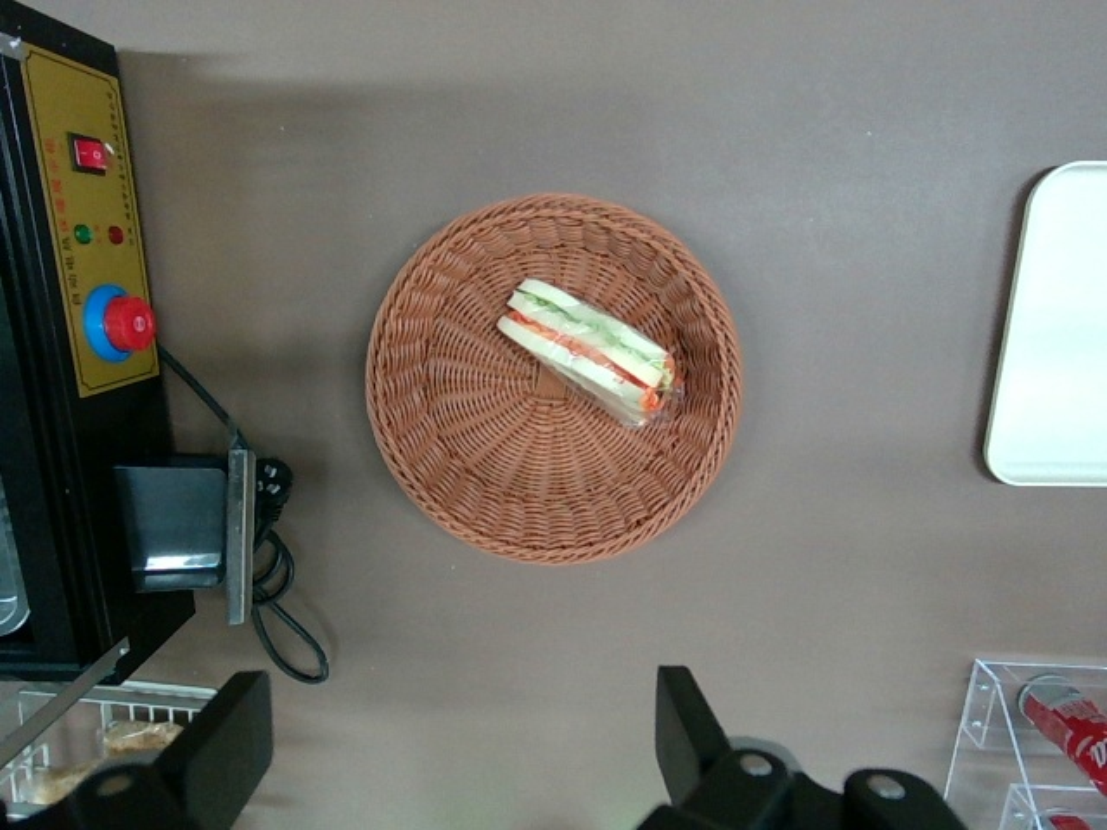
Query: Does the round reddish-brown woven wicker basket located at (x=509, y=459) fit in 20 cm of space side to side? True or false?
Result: false
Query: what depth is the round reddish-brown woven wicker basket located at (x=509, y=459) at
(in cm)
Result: 57.6
